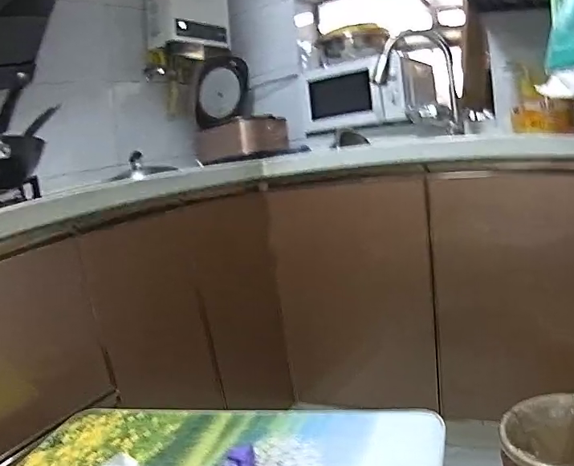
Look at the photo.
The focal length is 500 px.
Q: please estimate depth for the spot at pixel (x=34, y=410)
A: About 74.6 cm
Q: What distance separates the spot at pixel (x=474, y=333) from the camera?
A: About 110.8 cm
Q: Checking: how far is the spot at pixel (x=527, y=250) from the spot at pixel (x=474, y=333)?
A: About 24.4 cm
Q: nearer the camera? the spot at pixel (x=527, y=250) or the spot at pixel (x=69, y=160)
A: The spot at pixel (x=527, y=250)
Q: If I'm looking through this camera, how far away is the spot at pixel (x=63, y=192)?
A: About 83.7 cm
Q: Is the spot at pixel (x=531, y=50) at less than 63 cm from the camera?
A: Nope
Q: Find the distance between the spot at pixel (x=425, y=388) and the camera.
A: About 119.7 cm
